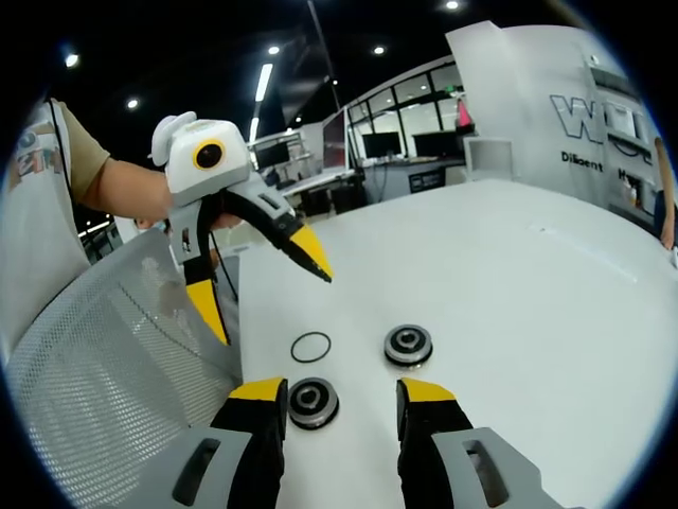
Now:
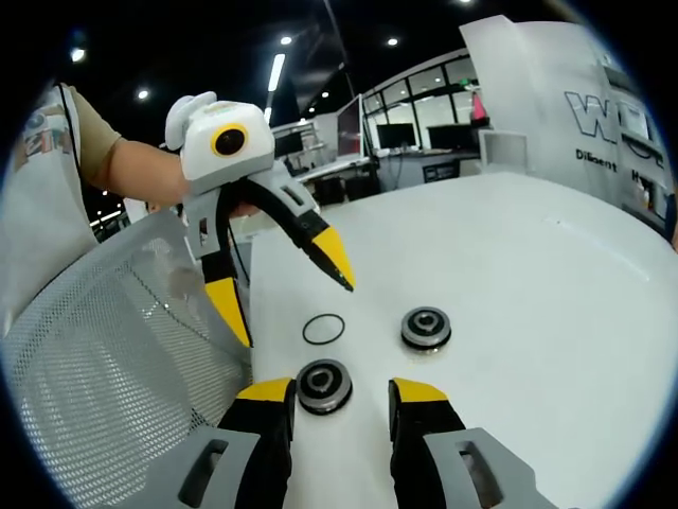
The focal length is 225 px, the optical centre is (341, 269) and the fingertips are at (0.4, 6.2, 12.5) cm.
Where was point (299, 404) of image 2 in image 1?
[289, 417]
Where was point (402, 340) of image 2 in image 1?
[385, 358]
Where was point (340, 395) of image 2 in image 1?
[328, 411]
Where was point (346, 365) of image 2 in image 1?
[333, 382]
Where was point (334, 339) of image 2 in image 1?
[320, 357]
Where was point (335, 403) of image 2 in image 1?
[324, 419]
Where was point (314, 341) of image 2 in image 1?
[301, 360]
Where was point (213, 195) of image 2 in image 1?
[195, 206]
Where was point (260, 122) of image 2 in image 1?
[235, 137]
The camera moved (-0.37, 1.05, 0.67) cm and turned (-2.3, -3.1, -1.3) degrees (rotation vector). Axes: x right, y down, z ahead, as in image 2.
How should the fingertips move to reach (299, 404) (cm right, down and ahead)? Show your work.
Same point in image 1: (289, 417)
Lens distortion: too large to triangulate
Depth ≈ 15.1 cm
Right of the camera ≈ -3.3 cm
Down from the camera ≈ 10.5 cm
Offset = (right, down, depth) - fingertips = (-3.3, 10.5, 15.1) - (0.4, 6.2, 12.5) = (-3.7, 4.3, 2.6) cm
Between the fingers? no
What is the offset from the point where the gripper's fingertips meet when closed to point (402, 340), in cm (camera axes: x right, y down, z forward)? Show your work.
Same point in image 1: (385, 358)
Lens distortion: small
With the camera's turn undone = (385, 358) rotated by (2.3, 3.1, 1.3) degrees = (395, 350)
Shift in y = 350 - 340 = 10 px
Pixels from centre = 350 - 269 = 81 px
Depth = (focal length · move down - pixels from centre · move ahead) / shift = (225 · 1.05 - 81 · 0.67) / 10 = (236.25 - 54.27) / 10 = 181.98 / 10 = 18.2 cm
Right of the camera ≈ 5.2 cm
Down from the camera ≈ 6.1 cm
Offset = (right, down, depth) - fingertips = (5.2, 6.1, 18.2) - (0.4, 6.2, 12.5) = (4.8, -0.1, 5.7) cm
Between the fingers? no
